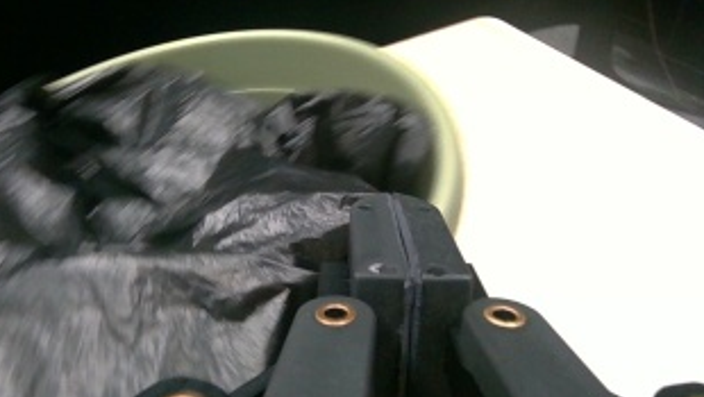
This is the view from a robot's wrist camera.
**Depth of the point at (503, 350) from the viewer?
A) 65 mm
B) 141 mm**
A

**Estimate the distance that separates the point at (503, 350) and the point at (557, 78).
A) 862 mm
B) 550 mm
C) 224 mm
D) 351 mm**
B

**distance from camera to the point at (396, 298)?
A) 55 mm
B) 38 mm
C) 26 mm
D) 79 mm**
D

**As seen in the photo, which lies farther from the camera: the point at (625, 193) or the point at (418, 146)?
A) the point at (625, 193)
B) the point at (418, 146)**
A

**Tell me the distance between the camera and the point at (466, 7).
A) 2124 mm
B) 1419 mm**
B

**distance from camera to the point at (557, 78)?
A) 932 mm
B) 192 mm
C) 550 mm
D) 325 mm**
C

